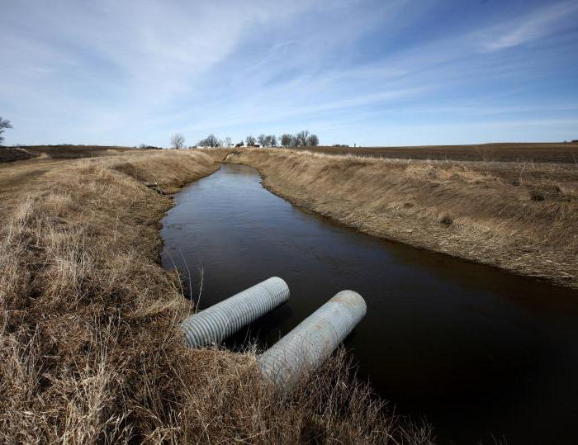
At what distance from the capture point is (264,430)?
3.04m

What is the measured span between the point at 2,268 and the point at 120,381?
12.2 ft

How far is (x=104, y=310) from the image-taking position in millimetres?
4934

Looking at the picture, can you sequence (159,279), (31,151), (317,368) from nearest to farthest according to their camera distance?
1. (317,368)
2. (159,279)
3. (31,151)

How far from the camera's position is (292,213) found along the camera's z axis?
21.6 meters

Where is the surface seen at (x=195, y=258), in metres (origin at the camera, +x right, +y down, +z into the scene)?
(-3.88, 1.50, 12.66)

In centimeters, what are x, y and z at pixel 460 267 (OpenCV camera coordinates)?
(685, 178, 1221)

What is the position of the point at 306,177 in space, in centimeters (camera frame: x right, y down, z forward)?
(186, -476, 3203)

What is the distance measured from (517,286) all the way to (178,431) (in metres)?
11.5

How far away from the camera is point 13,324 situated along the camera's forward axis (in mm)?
4316

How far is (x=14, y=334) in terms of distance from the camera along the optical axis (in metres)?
3.94

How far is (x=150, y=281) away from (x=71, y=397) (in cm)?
510

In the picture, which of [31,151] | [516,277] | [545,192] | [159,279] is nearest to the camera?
[159,279]

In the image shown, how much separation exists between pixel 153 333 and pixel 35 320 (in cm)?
161

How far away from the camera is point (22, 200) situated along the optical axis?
13570mm

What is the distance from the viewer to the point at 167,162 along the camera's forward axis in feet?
132

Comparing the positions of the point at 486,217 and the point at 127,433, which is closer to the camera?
the point at 127,433

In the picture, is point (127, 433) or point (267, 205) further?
point (267, 205)

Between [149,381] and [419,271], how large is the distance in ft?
34.3

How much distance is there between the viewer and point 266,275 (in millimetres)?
11156

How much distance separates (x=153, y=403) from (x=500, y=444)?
5.26m

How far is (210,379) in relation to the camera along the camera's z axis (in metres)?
3.68

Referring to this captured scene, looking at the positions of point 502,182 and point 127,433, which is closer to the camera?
point 127,433
